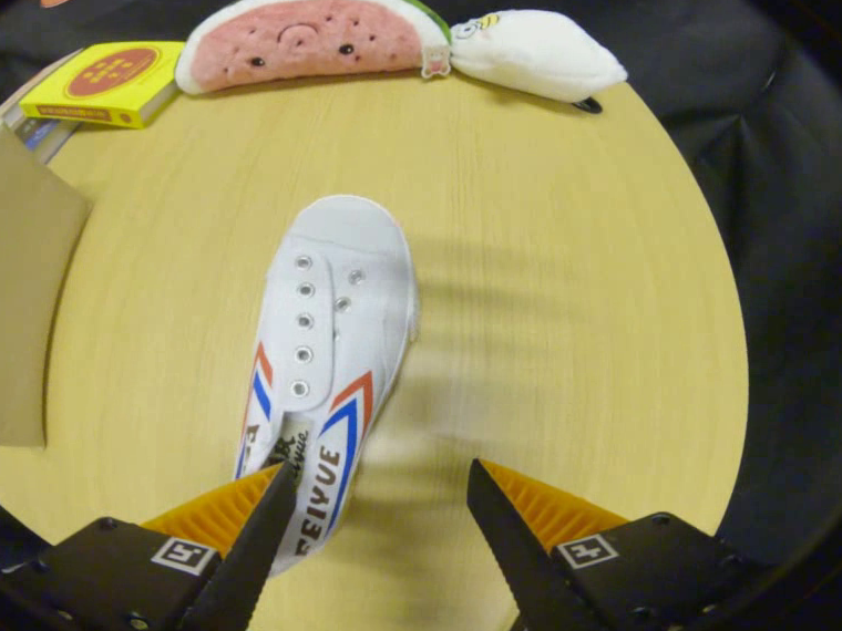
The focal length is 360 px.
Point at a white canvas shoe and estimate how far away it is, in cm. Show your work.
Pixel: (340, 280)
Edges: (251, 375), (384, 397)
Size in pixels = sqrt((384 - 251)^2 + (397 - 375)^2) = 135 px
Physical size: about 6.4 cm
Distance = focal length * physical size / size in pixels = 360 * 6.4 / 135 = 17.1 cm
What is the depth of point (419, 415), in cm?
19.2
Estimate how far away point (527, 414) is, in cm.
19.3
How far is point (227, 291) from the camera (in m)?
0.218
